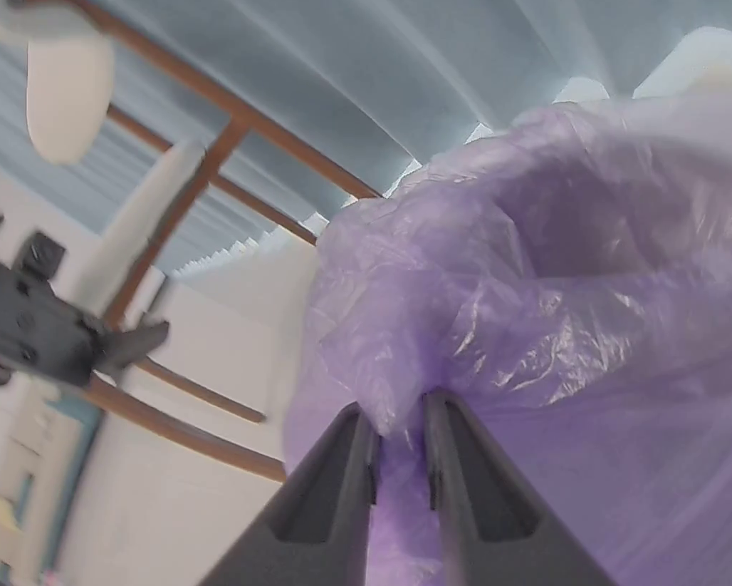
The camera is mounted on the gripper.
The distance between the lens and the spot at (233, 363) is 44.9 in.
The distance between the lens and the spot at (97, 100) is 19.7 in.
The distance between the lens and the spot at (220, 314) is 58.3 in.
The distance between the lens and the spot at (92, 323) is 8.4 in.
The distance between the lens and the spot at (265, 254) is 53.9 in.
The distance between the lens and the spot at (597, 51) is 13.3 in.
